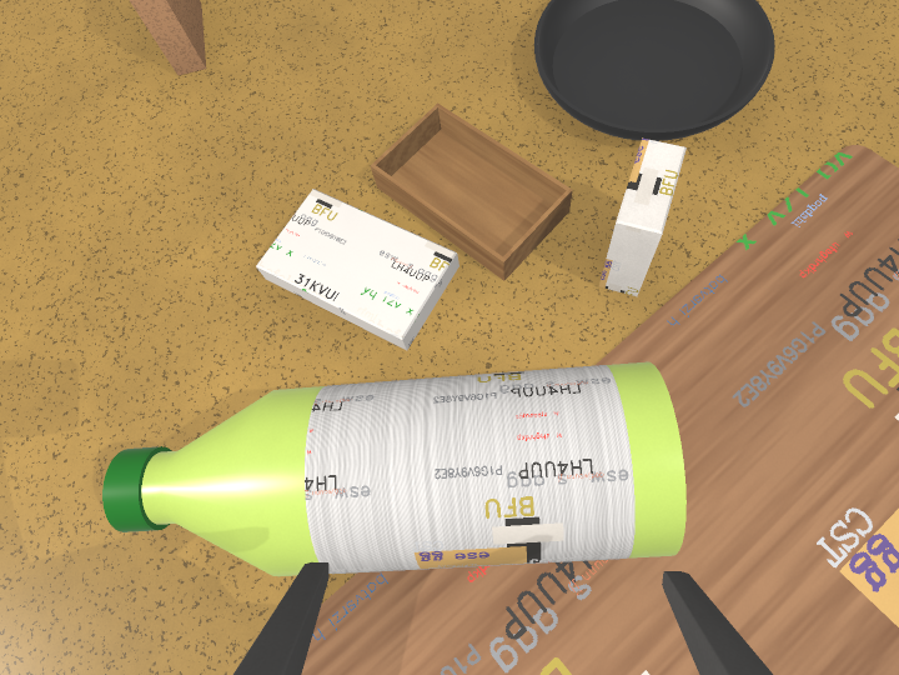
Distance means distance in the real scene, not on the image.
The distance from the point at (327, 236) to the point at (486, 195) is 7.9 cm.
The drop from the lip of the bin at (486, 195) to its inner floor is 1.6 cm.
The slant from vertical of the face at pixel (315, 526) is 51°.
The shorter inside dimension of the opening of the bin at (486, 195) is 4.4 cm.
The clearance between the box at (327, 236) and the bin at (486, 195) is 0.7 cm.
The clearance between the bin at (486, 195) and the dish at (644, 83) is 3.6 cm.
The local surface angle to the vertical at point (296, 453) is 88°.
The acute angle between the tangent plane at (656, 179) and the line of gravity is 90°.
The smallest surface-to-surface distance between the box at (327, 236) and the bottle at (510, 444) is 3.1 cm.
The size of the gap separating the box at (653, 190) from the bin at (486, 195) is 2.3 cm.
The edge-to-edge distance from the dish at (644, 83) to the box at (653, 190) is 3.3 cm.
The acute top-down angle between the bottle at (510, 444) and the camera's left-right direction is 3°.
